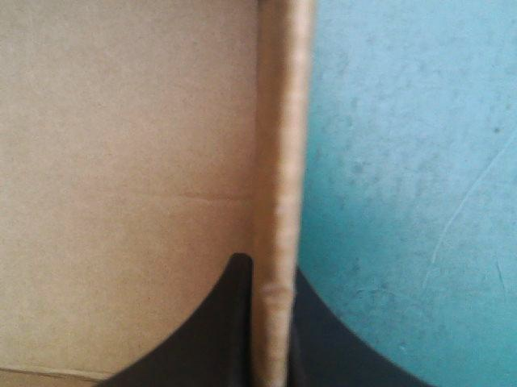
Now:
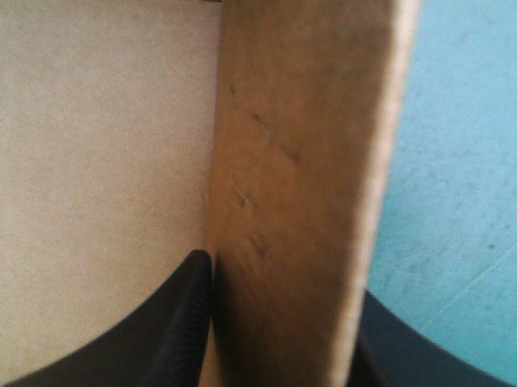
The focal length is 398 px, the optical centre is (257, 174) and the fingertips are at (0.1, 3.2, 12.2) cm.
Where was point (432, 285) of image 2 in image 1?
[445, 181]
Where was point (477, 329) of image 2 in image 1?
[501, 220]
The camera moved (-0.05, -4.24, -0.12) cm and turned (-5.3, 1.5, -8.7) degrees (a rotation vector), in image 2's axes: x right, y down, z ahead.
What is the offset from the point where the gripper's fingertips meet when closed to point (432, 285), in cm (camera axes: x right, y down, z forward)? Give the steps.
Same point in image 1: (445, 181)
Lens distortion: small
With the camera's turn undone = (445, 181) rotated by (5.3, -1.5, 8.7) degrees = (432, 172)
Shift in y = 172 − 285 = -113 px
Pixels from centre = 172 − 174 = -2 px
Depth = (focal length × move down − pixels from centre × move ahead) / shift = (398 × (-4.24) − (-2) × (-0.12)) / (-113) = (-1687.52 − 0.24) / (-113) = -1687.76 / (-113) = 14.9 cm
Right of the camera = (x − centre x) × depth / focal length = (432 − 257) × 14.9 / 398 = 6.6 cm
Down from the camera = (y − centre y) × depth / focal length = (285 − 174) × 14.9 / 398 = 4.2 cm
From the fingertips = (right, down, depth) − fingertips = (6.6, 4.2, 14.9) − (0.1, 3.2, 12.2) = (6.5, 1.0, 2.7) cm
Between the fingers? no
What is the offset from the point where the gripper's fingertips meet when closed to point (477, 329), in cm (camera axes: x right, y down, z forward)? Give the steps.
Same point in image 1: (501, 220)
Lens distortion: small
With the camera's turn undone = (501, 220) rotated by (5.3, -1.5, 8.7) degrees = (478, 217)
Shift in y = 217 − 329 = -112 px
Pixels from centre = 217 − 174 = 43 px
Depth = (focal length × move down − pixels from centre × move ahead) / shift = (398 × (-4.24) − 43 × (-0.12)) / (-112) = (-1687.52 − (-5.16)) / (-112) = -1682.36 / (-112) = 15.0 cm
Right of the camera = (x − centre x) × depth / focal length = (477 − 257) × 15.0 / 398 = 8.3 cm
Down from the camera = (y − centre y) × depth / focal length = (329 − 174) × 15.0 / 398 = 5.8 cm
From the fingertips = (right, down, depth) − fingertips = (8.3, 5.8, 15.0) − (0.1, 3.2, 12.2) = (8.2, 2.6, 2.8) cm
Between the fingers? no
